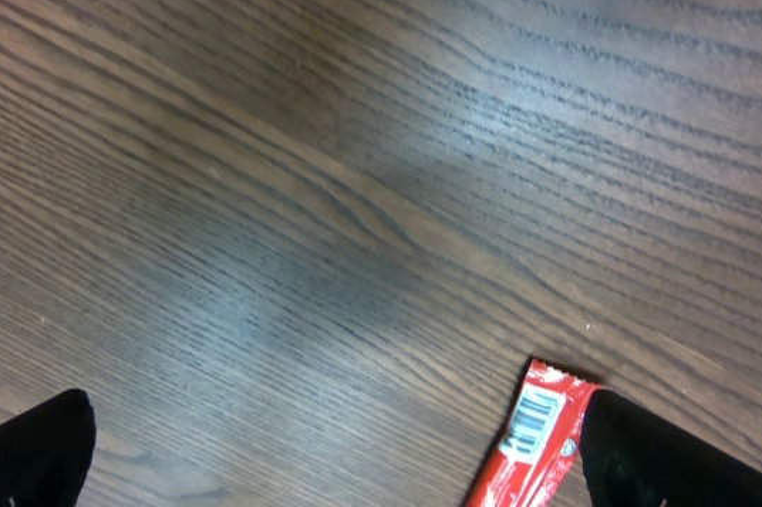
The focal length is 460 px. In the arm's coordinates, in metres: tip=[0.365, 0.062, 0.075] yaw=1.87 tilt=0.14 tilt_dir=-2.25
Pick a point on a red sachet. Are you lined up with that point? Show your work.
Red sachet: at (532, 458)
Going straight down, the gripper lands at: (345, 270)
Offset right in the picture ≈ 0.081 m
Offset up in the picture ≈ -0.081 m
Picture right, in the arm's axes = (cos(yaw), sin(yaw)) = (cos(1.87), sin(1.87)) = (-0.295, 0.956)
Picture up, in the arm's axes = (-sin(yaw), cos(yaw)) = (-0.956, -0.295)
Move = offset right × picture right + offset up × picture up = 0.081 × (-0.295, 0.956) + (-0.081) × (-0.956, -0.295) = (0.054, 0.101) m
Target = tip + move = (0.365, 0.062) + (0.054, 0.101) = (0.419, 0.163) m
Distance to move = √(0.054² + 0.101²) = 0.115 m
Lined up (within 0.02 m)? 0.115 ≥ 0.02, so no
